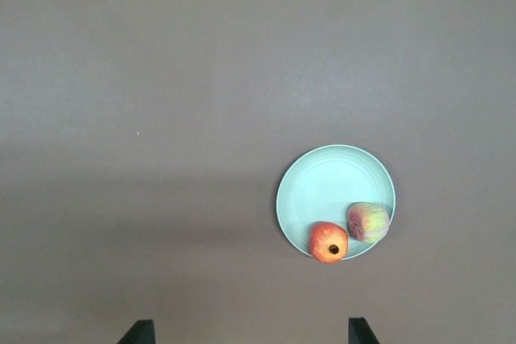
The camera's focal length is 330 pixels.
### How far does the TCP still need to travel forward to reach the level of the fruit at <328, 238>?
about 42.2 cm

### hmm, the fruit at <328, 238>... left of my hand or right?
right

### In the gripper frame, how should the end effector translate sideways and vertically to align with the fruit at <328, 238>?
11.4 cm right / 4.9 cm down

